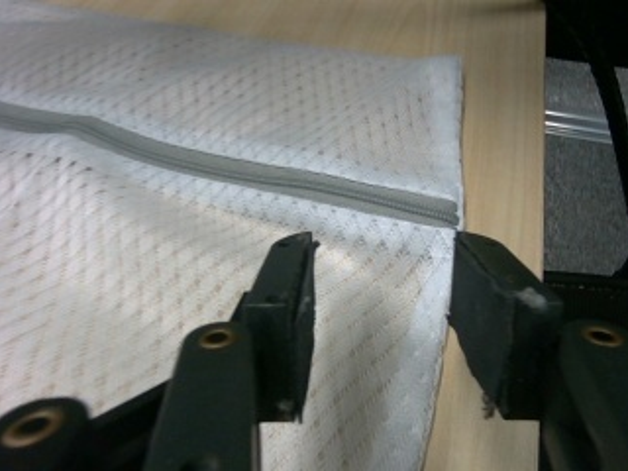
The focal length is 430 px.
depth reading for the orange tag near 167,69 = can't see any orange tag
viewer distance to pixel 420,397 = 11.2 centimetres
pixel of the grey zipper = 230,167
